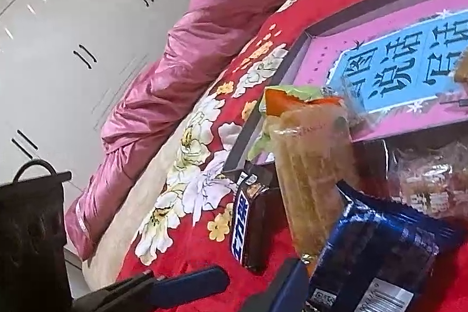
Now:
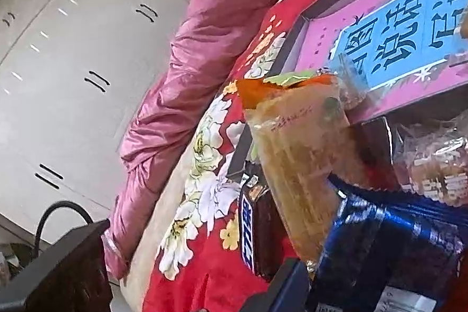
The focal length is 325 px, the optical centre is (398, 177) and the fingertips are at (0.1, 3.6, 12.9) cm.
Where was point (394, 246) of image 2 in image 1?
[385, 245]
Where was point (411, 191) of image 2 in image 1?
[401, 203]
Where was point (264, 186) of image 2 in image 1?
[266, 185]
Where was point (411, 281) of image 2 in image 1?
[395, 275]
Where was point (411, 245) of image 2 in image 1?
[399, 245]
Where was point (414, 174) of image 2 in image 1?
[404, 189]
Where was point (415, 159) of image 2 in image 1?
[407, 177]
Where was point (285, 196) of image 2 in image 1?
[293, 195]
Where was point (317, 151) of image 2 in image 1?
[326, 160]
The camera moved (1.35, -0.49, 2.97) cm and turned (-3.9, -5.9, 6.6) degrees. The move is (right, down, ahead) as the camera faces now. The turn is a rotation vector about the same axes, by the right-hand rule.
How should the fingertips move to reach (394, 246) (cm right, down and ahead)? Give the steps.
Same point in image 1: (385, 245)
Lens distortion: small
Without the rotation = (385, 245) rotated by (3.9, 5.9, -6.6) degrees = (425, 221)
Disparity in x = 425 - 394 = 31 px
Pixels from centre = 425 - 398 = 27 px
Depth = (focal length · move right - pixels from centre · move ahead) / disparity = (325 · 1.35 - 27 · 2.97) / 31 = (438.75 - 80.19) / 31 = 358.56 / 31 = 11.6 cm
Right of the camera = (x - centre x) · depth / focal length = (394 - 398) · 11.6 / 325 = -0.1 cm
Down from the camera = (y - centre y) · depth / focal length = (246 - 177) · 11.6 / 325 = 2.5 cm
From the fingertips = (right, down, depth) - fingertips = (-0.1, 2.5, 11.6) - (0.1, 3.6, 12.9) = (-0.2, -1.1, -1.3) cm
Between the fingers? maybe
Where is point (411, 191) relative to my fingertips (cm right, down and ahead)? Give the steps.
Same point in image 1: (401, 203)
Lens distortion: small
Without the rotation = (401, 203) rotated by (3.9, 5.9, -6.6) degrees = (436, 178)
Disparity in x = 436 - 411 = 25 px
Pixels from centre = 436 - 398 = 38 px
Depth = (focal length · move right - pixels from centre · move ahead) / disparity = (325 · 1.35 - 38 · 2.97) / 25 = (438.75 - 112.86) / 25 = 325.89 / 25 = 13.0 cm
Right of the camera = (x - centre x) · depth / focal length = (411 - 398) · 13.0 / 325 = 0.5 cm
Down from the camera = (y - centre y) · depth / focal length = (191 - 177) · 13.0 / 325 = 0.6 cm
From the fingertips = (right, down, depth) - fingertips = (0.5, 0.6, 13.0) - (0.1, 3.6, 12.9) = (0.4, -3.0, 0.1) cm
Between the fingers? no
